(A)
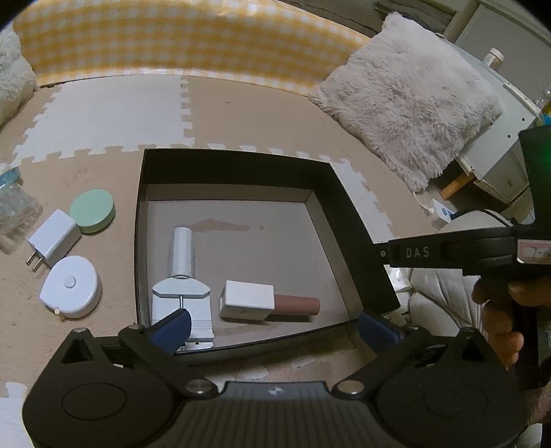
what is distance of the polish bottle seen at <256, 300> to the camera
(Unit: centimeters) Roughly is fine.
Roughly 20 centimeters.
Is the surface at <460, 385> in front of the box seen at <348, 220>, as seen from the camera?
Yes.
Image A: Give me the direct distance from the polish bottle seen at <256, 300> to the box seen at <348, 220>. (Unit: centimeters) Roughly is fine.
About 13 centimeters, straight-line.
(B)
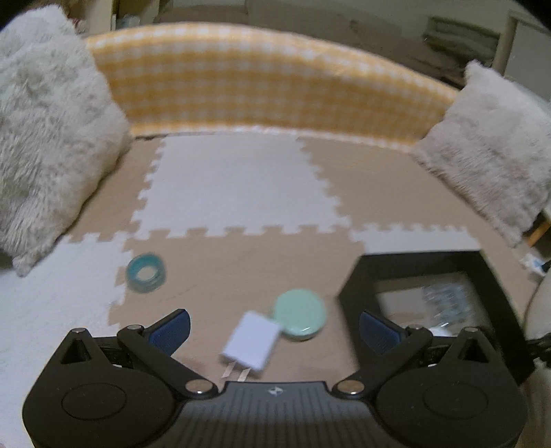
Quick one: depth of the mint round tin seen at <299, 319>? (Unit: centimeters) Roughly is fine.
About 23 centimeters from the camera.
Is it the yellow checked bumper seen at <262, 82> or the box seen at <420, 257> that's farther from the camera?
The yellow checked bumper sits farther back.
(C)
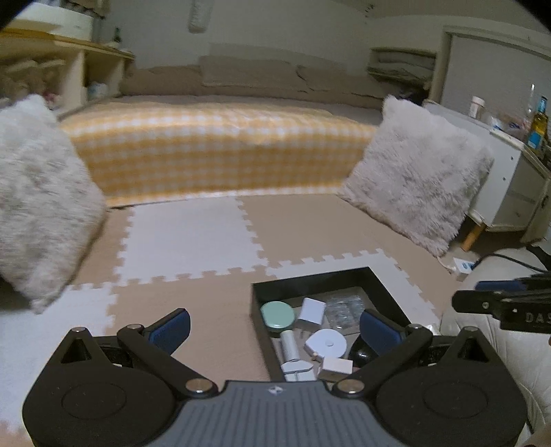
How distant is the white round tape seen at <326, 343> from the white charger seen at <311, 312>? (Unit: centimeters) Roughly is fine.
Straight line: 6 centimeters.
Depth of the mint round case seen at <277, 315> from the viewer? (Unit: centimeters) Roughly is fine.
36 centimeters, roughly.
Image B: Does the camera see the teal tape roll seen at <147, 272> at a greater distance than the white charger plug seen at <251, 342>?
Yes.
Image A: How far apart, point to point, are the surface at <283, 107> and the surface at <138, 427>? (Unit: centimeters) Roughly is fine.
Roughly 57 centimeters.
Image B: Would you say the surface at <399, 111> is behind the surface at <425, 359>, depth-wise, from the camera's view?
Yes.
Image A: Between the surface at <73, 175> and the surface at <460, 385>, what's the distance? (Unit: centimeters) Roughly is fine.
37 centimeters or so.
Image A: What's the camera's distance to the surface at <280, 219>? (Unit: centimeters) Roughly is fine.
29 centimeters.
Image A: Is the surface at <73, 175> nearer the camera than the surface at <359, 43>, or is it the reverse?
The surface at <73, 175>, I think.
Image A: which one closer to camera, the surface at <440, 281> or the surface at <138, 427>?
I'd say the surface at <138, 427>.
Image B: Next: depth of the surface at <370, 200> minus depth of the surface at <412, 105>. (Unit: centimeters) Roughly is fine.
Approximately -7 centimeters.
